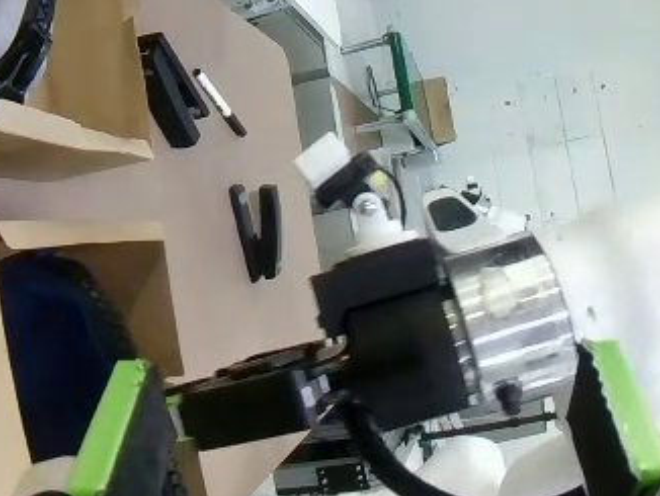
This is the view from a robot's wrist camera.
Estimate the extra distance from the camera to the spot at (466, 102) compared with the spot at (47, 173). 2.78 metres, approximately.
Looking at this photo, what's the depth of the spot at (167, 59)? 0.68 metres from the camera.
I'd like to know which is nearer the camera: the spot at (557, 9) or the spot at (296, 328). The spot at (296, 328) is closest.
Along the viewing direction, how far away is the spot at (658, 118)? Close to 3.06 metres.
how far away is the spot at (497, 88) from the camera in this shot Approximately 3.21 metres.
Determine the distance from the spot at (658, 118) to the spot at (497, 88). Straight line: 0.76 metres.
